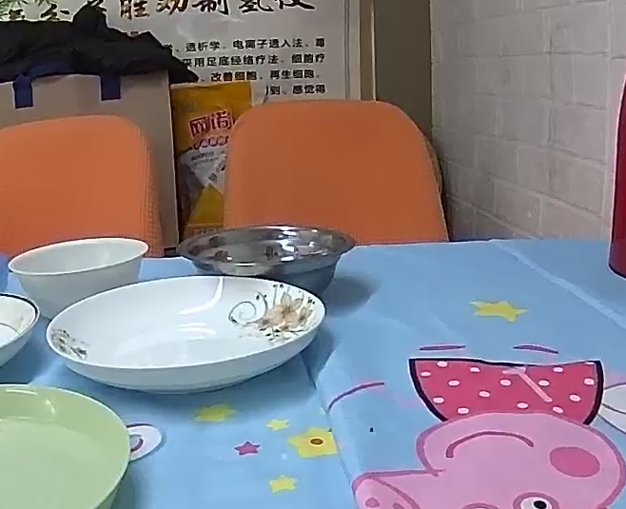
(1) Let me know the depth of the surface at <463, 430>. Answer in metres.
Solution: 0.357 metres
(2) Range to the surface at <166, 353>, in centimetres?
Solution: 46.8 centimetres
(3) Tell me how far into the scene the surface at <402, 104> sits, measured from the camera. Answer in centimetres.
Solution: 164.3 centimetres
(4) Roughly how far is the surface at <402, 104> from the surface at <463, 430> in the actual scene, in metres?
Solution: 1.367 metres
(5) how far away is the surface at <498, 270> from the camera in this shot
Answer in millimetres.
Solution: 662 millimetres
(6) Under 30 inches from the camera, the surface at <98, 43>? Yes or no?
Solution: no
